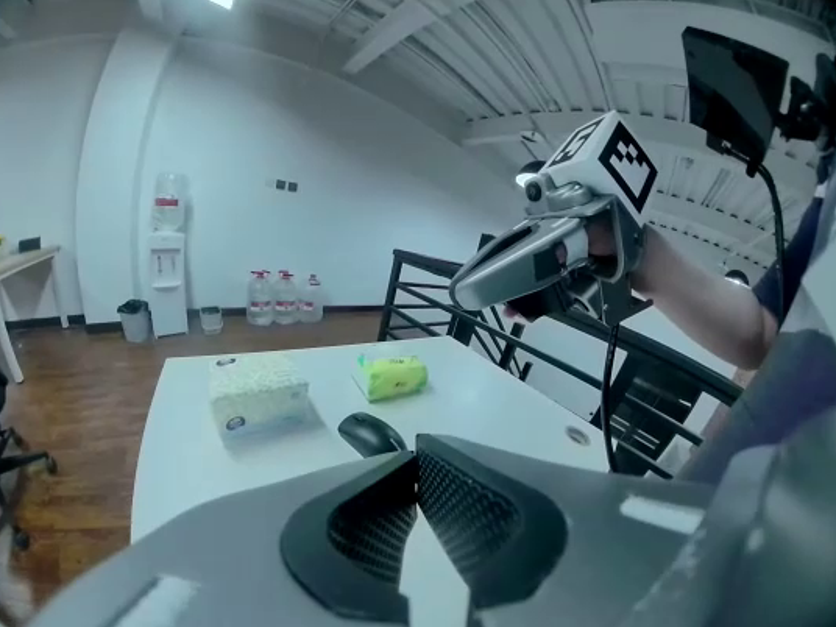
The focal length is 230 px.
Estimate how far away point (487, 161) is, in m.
3.221
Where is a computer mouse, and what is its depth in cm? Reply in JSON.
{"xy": [371, 437], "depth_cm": 31.4}
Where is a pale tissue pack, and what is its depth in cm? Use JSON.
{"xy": [261, 390], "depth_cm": 27.9}
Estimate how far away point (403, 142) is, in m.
2.446
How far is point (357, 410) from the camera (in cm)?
40.3
